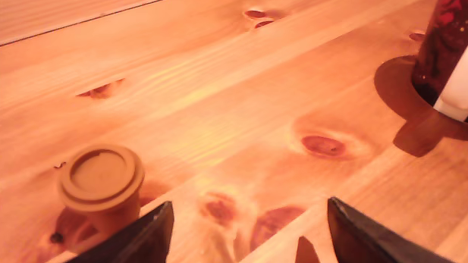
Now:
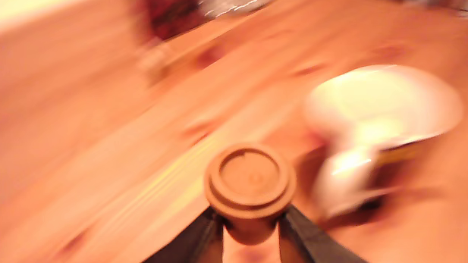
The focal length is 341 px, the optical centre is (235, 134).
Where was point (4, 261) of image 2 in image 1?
[8, 95]
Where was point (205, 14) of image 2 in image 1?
out of view
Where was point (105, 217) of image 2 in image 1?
[138, 76]
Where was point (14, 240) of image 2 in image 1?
[25, 78]
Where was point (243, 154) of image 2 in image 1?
moved
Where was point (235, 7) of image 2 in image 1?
out of view
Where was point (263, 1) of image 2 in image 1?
out of view
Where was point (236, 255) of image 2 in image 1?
[297, 143]
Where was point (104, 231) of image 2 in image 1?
[134, 89]
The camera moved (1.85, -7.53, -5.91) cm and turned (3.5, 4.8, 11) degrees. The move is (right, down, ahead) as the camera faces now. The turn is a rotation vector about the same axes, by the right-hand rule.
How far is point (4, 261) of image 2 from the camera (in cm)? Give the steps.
Match in image 1: (8, 95)
Lens distortion: small
With the camera's turn undone = (8, 95) rotated by (-3.5, -4.8, -11) degrees = (-37, 164)
Shift in y = 164 - 261 = -97 px
Pixels from centre = 164 - 134 = 30 px
Depth = (focal length * move down - pixels from centre * move ahead) / shift = (341 * (-7.53) - 30 * (-5.91)) / (-97) = (-2567.73 - (-177.3)) / (-97) = -2390.43 / (-97) = 24.6 cm
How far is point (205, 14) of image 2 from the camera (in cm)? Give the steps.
Match in image 1: out of view, so can't triangulate
Estimated depth: about 49.7 cm
